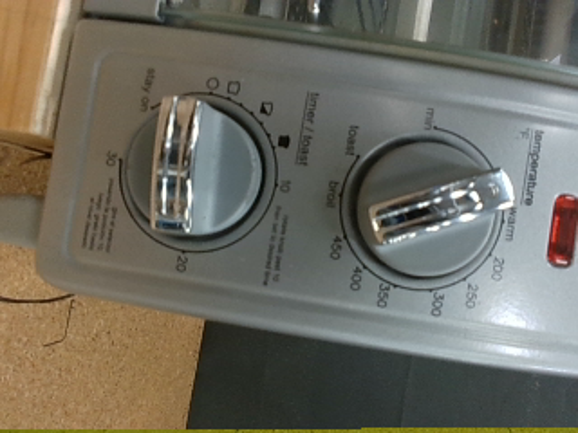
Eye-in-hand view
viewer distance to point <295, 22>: 0.157 metres.
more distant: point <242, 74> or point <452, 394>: Point <452, 394>.
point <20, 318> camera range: 0.266 metres.
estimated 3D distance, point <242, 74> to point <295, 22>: 0.023 metres.
